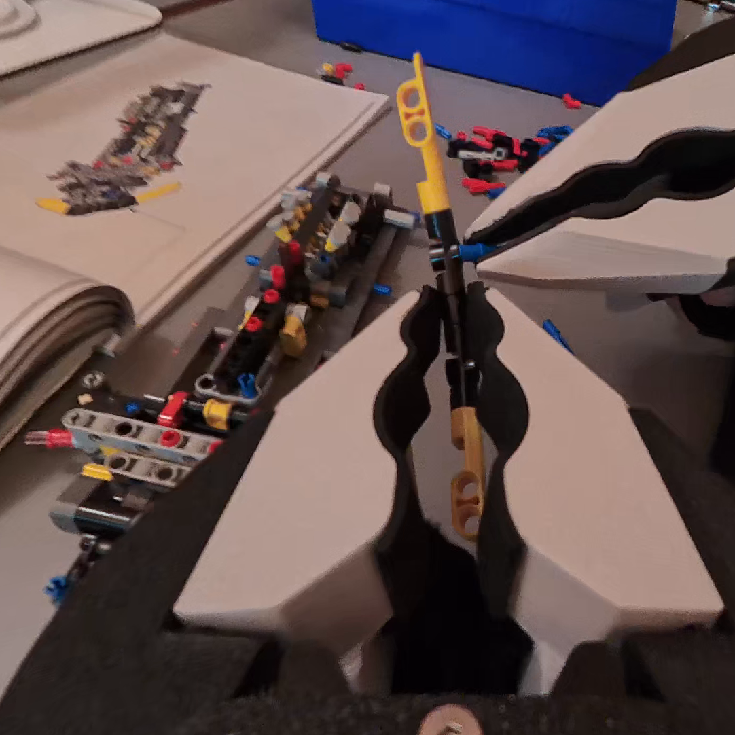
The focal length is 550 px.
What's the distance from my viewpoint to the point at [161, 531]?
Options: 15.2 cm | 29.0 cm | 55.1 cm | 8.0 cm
8.0 cm
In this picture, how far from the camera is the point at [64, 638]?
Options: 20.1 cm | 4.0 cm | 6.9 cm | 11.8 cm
6.9 cm
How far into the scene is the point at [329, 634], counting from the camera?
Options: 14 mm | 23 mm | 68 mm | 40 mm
68 mm
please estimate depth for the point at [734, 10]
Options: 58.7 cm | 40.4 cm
58.7 cm
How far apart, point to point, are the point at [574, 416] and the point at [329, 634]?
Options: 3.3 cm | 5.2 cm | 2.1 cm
5.2 cm
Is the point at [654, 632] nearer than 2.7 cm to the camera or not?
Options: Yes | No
No
